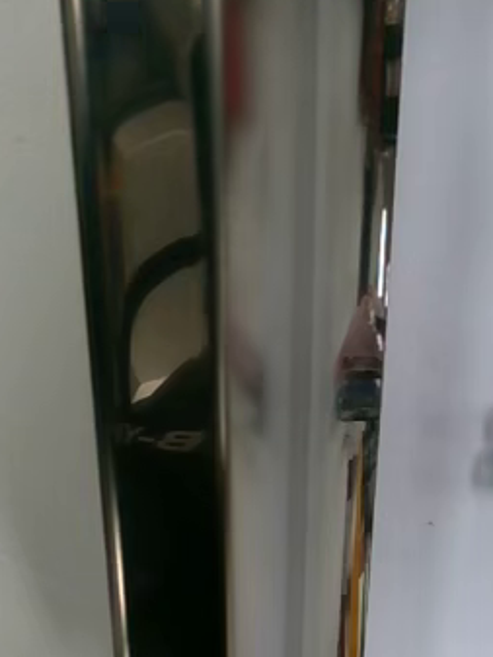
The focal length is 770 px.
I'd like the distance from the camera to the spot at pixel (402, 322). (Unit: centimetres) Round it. 9
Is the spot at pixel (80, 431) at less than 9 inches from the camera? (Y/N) Y
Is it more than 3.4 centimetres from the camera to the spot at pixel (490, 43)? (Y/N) Y
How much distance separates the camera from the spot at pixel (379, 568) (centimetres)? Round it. 10
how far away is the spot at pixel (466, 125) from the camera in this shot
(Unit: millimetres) 81
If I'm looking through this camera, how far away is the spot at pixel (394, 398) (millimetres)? 91
